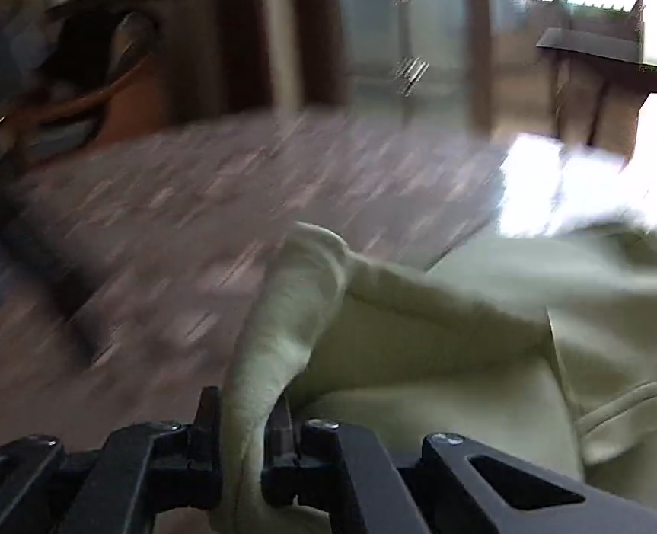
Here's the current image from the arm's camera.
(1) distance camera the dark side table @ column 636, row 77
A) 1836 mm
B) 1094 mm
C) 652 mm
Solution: B) 1094 mm
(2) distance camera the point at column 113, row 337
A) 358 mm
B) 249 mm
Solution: A) 358 mm
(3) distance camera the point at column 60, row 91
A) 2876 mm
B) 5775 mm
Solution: A) 2876 mm
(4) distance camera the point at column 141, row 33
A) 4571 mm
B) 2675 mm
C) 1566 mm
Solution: B) 2675 mm
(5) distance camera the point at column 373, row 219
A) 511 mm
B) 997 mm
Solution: A) 511 mm
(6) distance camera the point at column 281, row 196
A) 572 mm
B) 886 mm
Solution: A) 572 mm
